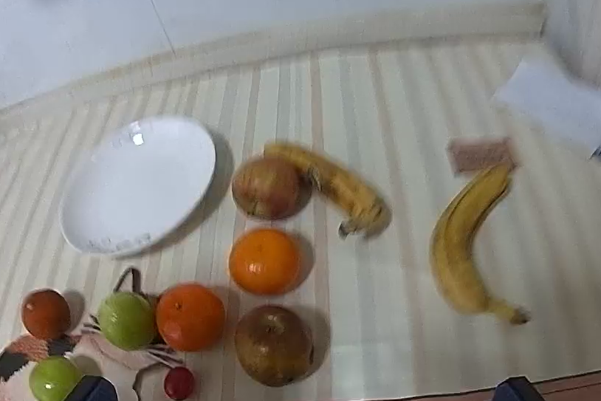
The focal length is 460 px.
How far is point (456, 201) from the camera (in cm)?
41.2
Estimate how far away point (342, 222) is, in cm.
41.2
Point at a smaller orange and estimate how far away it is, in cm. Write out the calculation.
Pixel: (189, 313)
Opposite edges: (190, 283), (190, 351)
Apparent size = 351 - 283 = 68 px
Real size: about 5.9 cm
Distance from the camera = focal length * real size / apparent size = 460 * 5.9 / 68 = 39.9 cm
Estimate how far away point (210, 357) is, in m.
0.398
